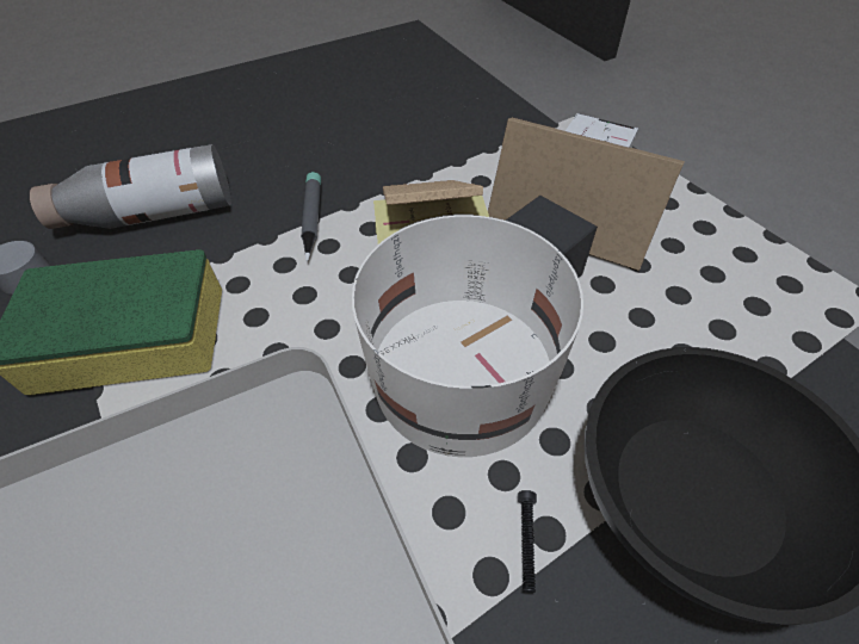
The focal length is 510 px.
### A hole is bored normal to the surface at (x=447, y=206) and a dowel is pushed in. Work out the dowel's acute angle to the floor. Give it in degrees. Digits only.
90

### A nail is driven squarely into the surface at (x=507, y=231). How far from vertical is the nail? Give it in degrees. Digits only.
89

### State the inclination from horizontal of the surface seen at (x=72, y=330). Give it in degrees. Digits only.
0

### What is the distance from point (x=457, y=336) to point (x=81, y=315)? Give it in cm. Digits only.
20.9

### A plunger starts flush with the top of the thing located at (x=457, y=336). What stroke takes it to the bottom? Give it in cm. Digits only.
6.5

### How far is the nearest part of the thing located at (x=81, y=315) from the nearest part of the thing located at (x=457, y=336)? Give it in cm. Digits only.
9.4

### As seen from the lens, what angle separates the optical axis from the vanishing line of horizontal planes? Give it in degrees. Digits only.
51

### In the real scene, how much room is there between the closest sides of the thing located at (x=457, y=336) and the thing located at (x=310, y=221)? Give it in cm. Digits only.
8.4

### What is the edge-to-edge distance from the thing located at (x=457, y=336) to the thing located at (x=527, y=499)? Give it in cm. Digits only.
2.4

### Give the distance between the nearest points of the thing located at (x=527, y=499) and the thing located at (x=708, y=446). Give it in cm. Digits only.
2.8

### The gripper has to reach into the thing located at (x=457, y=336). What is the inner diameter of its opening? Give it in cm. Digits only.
10.5

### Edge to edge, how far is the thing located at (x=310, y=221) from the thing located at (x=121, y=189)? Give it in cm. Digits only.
5.6

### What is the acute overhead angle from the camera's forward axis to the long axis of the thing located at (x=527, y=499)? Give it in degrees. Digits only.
7

